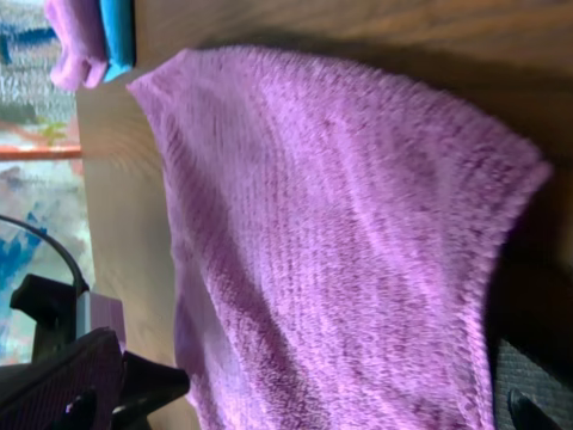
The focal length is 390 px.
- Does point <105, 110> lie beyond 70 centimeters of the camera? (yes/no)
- no
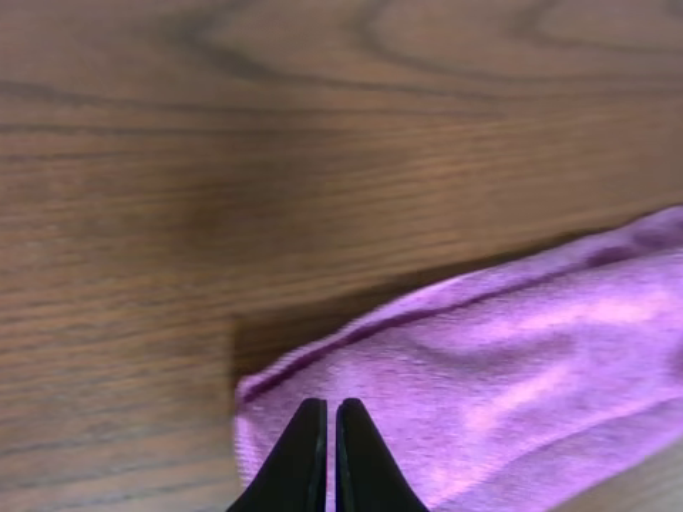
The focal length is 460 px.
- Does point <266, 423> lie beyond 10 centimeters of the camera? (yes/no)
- yes
